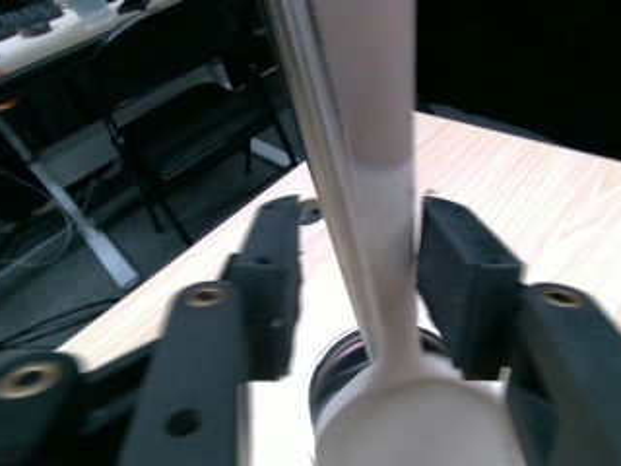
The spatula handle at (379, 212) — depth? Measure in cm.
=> 9.4
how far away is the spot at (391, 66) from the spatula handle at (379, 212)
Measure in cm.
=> 3.1
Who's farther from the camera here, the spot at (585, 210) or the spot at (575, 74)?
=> spot at (575, 74)
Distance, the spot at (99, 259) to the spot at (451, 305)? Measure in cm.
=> 165.3
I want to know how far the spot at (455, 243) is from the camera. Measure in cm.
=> 8.3
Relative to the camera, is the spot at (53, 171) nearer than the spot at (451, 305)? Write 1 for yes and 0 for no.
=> 0
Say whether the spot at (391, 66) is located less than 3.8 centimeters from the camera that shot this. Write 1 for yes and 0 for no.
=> 0
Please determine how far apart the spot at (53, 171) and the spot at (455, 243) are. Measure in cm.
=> 166.7
